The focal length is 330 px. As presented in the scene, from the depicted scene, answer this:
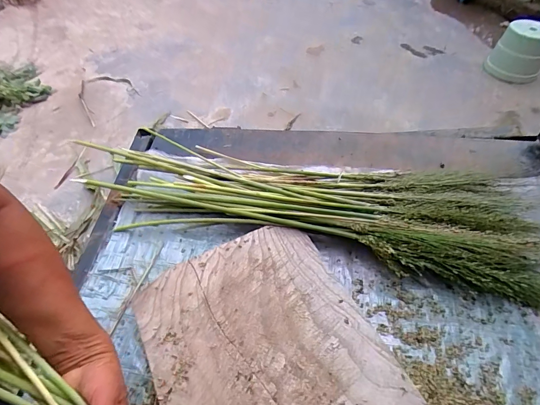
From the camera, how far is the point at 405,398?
1.417 ft

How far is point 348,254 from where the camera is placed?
0.618 m

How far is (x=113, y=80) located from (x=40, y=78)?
1.272 feet

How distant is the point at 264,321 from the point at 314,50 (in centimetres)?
220.5

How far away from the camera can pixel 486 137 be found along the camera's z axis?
0.839m

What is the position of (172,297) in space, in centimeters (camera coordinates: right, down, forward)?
(-15.1, 14.9, 52.8)

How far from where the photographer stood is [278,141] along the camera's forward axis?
0.783 meters

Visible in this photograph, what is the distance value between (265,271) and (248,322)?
0.086 metres

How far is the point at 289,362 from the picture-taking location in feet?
1.526

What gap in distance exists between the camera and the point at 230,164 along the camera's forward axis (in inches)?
29.20

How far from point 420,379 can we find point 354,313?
0.426 ft

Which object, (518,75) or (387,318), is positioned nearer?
(387,318)

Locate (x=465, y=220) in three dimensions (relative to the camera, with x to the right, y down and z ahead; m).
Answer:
(0.336, 0.031, 0.562)

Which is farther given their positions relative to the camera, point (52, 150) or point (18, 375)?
point (52, 150)

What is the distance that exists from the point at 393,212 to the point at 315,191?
15.0 cm

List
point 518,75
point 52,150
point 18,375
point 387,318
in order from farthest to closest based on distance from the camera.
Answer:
point 518,75 > point 52,150 > point 387,318 > point 18,375

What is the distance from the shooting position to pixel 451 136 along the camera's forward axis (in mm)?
832

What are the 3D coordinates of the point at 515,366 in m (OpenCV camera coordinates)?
(0.373, 0.249, 0.494)

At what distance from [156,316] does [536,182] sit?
2.577ft

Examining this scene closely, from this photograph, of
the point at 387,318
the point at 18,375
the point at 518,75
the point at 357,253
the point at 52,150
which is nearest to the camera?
the point at 18,375

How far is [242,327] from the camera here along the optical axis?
1.630ft

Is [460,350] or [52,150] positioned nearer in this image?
[460,350]

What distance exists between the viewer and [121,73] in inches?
75.29
